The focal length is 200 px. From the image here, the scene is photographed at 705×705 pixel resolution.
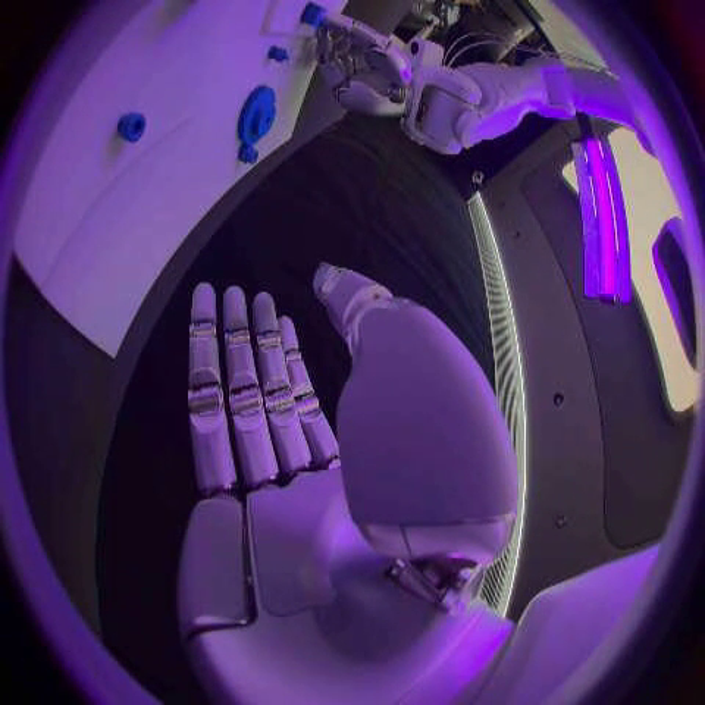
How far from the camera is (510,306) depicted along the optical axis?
1505 millimetres

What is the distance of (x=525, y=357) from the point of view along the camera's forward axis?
128.5 centimetres

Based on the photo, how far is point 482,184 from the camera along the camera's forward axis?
201.3cm

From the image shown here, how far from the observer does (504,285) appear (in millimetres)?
1603

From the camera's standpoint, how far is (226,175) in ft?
0.58

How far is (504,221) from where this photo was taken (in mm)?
1660

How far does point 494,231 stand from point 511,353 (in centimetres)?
126.2

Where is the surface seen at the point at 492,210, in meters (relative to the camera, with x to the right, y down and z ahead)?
(1.831, -1.430, 1.841)

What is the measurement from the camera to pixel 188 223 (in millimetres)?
154

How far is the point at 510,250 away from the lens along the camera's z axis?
1.57m

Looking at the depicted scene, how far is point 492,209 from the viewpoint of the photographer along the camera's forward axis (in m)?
1.84

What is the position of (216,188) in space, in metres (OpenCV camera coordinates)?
(-0.155, -0.155, 0.172)

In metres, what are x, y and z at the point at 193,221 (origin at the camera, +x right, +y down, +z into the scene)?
(-0.170, -0.116, 0.160)
